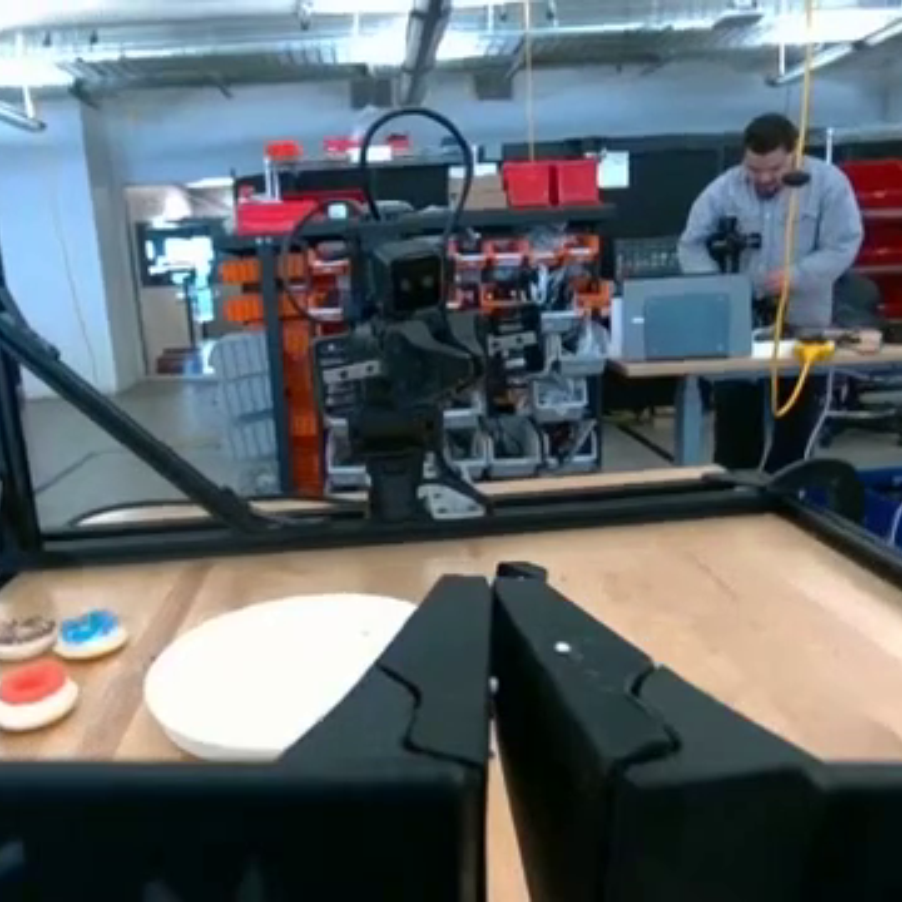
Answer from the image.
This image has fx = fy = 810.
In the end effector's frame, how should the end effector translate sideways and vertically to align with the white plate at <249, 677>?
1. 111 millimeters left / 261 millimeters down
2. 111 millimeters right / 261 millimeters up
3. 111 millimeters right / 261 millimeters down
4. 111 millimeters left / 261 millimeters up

1

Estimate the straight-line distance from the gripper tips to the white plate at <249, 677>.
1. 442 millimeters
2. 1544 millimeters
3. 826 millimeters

1

